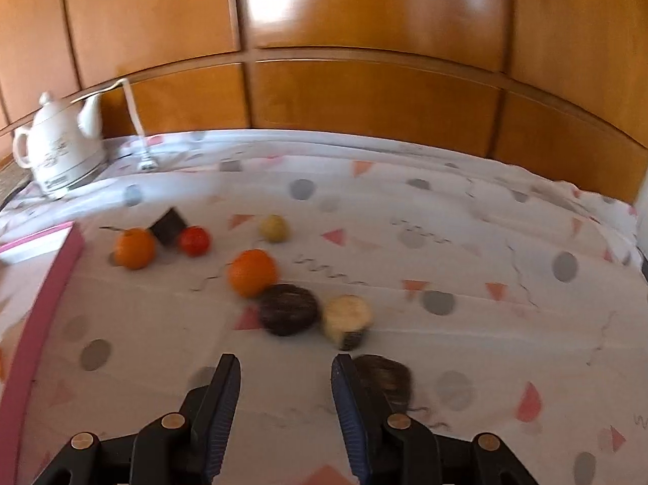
- If the photo were flipped upside down, which of the dark fruit at (287, 309) or the yellow-green fruit at (273, 229) would end up nearer the top edge?
- The dark fruit.
- If the photo were cut vertically halfway between the white floral kettle at (66, 154) and the dark fruit at (287, 309), would the dark fruit at (287, 309) be on the left or right piece?
- Right.
- If this picture were rotated 180 degrees, would the dark fruit at (287, 309) end up to the left or right of the white floral kettle at (66, 154)?
- Left.
